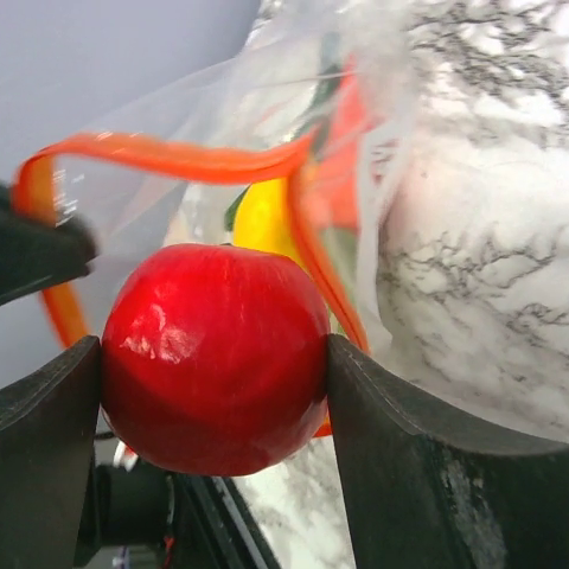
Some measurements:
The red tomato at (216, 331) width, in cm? Approx. 6.3 cm
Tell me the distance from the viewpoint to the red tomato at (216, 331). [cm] Approx. 12.2 cm
